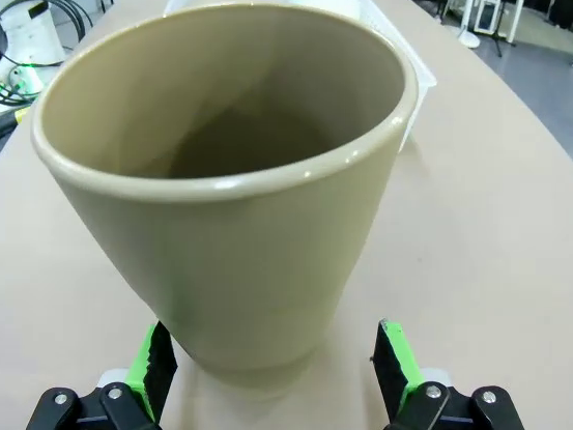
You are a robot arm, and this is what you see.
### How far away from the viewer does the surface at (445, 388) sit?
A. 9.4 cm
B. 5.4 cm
A.

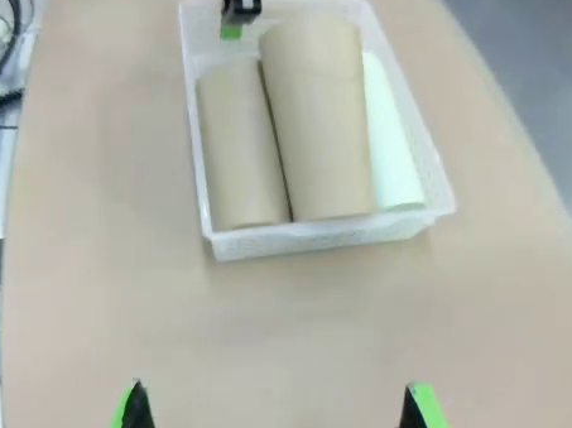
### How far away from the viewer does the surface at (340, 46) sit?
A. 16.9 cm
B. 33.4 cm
B.

